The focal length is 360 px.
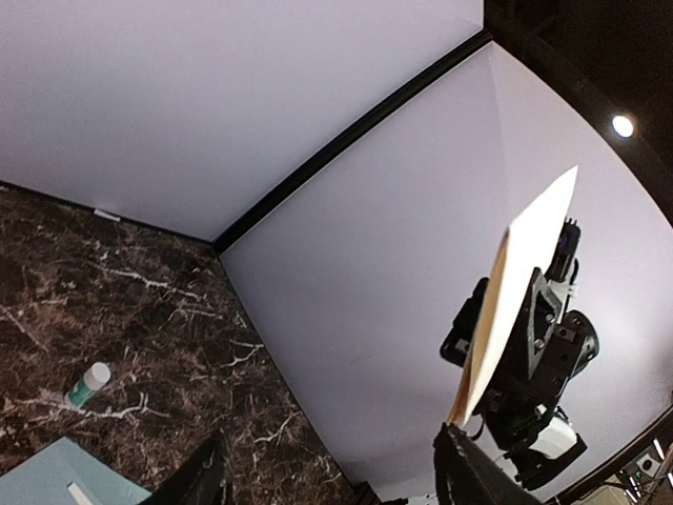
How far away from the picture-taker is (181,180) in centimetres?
70.2

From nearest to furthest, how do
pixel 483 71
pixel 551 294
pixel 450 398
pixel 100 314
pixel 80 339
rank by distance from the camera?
pixel 551 294
pixel 80 339
pixel 100 314
pixel 450 398
pixel 483 71

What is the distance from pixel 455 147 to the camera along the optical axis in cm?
79.2

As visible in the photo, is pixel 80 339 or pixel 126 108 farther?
pixel 126 108

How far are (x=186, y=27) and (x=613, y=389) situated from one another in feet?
3.440

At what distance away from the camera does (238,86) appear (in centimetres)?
59.2

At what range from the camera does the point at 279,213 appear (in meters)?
0.949

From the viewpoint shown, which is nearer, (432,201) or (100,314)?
(100,314)

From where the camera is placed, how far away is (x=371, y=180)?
861mm

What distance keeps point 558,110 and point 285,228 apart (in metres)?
0.759

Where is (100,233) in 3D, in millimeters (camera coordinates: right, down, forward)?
(-409, -38, 562)

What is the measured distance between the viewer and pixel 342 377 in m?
0.813

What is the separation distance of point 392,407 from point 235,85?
2.427 feet

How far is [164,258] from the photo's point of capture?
0.697 meters

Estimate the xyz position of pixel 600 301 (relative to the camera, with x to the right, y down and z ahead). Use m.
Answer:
(0.585, 0.102, 0.615)

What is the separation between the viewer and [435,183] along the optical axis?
31.45 inches

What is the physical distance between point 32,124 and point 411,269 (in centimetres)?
78.3
